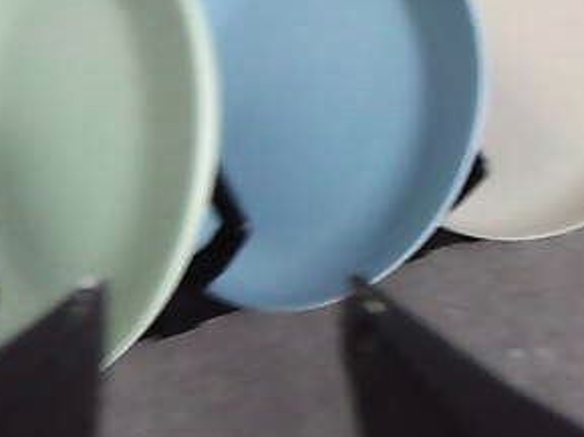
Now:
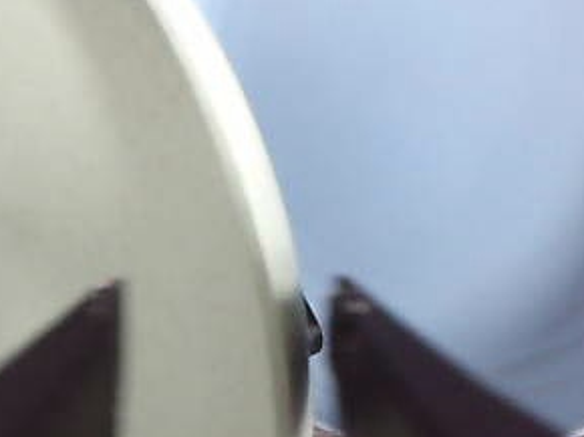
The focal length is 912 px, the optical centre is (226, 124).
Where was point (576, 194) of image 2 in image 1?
[402, 143]
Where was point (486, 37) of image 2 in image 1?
[354, 68]
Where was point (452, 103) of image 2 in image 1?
[337, 108]
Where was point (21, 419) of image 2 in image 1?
on the gripper
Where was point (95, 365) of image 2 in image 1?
on the gripper
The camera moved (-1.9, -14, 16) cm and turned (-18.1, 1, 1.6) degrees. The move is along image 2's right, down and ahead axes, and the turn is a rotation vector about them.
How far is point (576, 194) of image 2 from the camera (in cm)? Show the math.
Match in image 1: (402, 143)
Lens distortion: small
Without the rotation = (402, 143) rotated by (18.1, -1, -1.6) degrees = (389, -158)
Disparity in y = -158 − 194 = -352 px
Pixels from centre = -158 − 124 = -282 px
Depth = (focal length × move down − pixels from centre × move ahead) ÷ disparity = (912 × (-14) − (-282) × 16) ÷ (-352) = (-12768 − (-4512)) ÷ (-352) = -8256 ÷ (-352) = 23.5 cm
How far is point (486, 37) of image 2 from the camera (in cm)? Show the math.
Match in image 1: (354, 68)
Lens distortion: small
Without the rotation = (354, 68) rotated by (18.1, -1, -1.6) degrees = (341, -241)
Disparity in y = -241 − 37 = -278 px
Pixels from centre = -241 − 124 = -365 px
Depth = (focal length × move down − pixels from centre × move ahead) ÷ disparity = (912 × (-14) − (-365) × 16) ÷ (-278) = (-12768 − (-5840)) ÷ (-278) = -6928 ÷ (-278) = 24.9 cm
